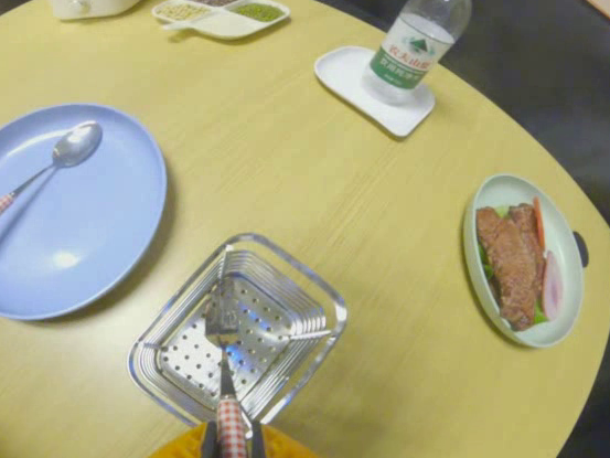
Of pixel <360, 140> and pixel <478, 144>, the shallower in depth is pixel <360, 140>.
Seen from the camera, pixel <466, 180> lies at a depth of fifteen inches.
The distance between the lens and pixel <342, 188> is thirteen inches.
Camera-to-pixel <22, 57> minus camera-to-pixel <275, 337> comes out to three inches.
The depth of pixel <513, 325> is eleven inches.
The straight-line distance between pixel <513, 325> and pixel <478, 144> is ten inches.
